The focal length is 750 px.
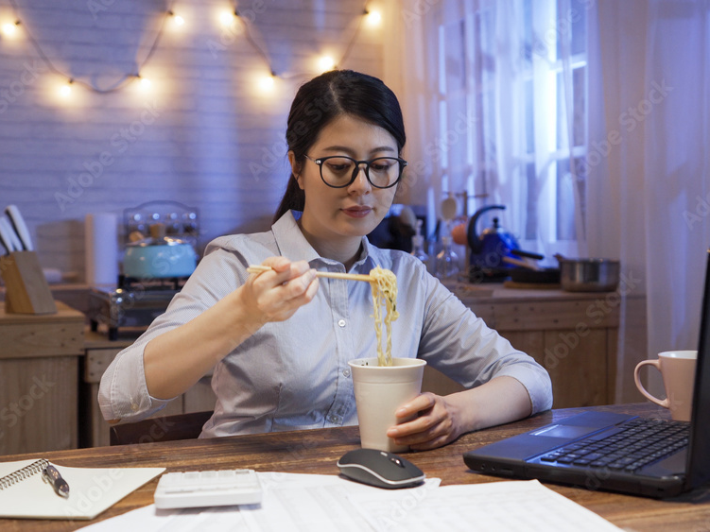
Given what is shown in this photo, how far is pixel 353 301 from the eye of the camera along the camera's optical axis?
1441 mm

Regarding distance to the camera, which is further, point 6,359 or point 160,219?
point 160,219

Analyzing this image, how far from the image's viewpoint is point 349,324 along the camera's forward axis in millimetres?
1410

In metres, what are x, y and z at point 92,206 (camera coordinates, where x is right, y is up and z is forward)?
(-1.47, 0.33, 4.21)

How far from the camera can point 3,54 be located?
4055mm

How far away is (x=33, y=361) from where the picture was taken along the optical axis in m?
2.32

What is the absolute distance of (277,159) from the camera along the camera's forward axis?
15.0 feet

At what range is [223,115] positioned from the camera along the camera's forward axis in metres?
4.46

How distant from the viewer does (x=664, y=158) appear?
232cm

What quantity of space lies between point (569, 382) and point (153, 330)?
1.81 meters

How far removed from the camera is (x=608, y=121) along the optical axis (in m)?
2.66

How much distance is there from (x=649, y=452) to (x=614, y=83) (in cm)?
195

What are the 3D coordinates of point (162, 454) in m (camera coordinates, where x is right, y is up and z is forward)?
(-0.26, -0.26, 1.03)

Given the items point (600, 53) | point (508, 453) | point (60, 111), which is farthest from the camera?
point (60, 111)

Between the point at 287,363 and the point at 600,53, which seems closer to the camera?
the point at 287,363

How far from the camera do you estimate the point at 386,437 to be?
1018mm

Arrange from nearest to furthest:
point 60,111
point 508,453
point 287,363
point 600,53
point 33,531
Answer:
1. point 33,531
2. point 508,453
3. point 287,363
4. point 600,53
5. point 60,111

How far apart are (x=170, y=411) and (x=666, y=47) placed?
1.98 m

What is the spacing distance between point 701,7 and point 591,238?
0.89 m

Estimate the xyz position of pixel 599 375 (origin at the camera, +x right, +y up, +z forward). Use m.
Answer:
(0.87, -0.39, 2.66)

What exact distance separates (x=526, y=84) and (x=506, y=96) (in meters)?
0.10

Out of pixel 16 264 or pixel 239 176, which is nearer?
pixel 16 264

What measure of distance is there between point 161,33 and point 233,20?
1.44 ft
